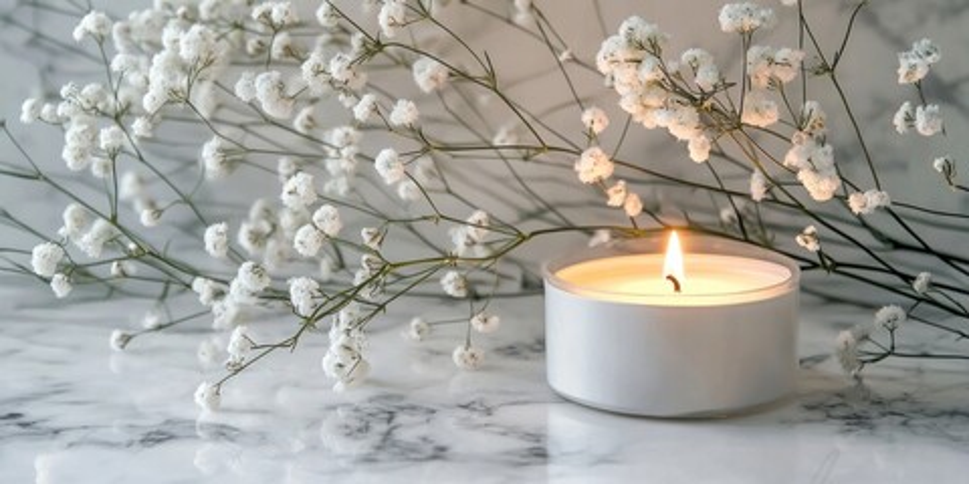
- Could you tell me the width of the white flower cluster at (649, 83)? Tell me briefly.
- 1.9 cm
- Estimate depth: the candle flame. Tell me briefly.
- Around 46.7 cm.
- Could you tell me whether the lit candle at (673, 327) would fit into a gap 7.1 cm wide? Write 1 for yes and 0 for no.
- 1
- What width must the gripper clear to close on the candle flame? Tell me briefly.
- Maybe 0.4 cm.
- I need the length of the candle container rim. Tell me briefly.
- Roughly 5.7 cm at its longest.
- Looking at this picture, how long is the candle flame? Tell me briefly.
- Probably 1.3 cm.
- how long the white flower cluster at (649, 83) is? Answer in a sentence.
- It's about 3.1 cm long.
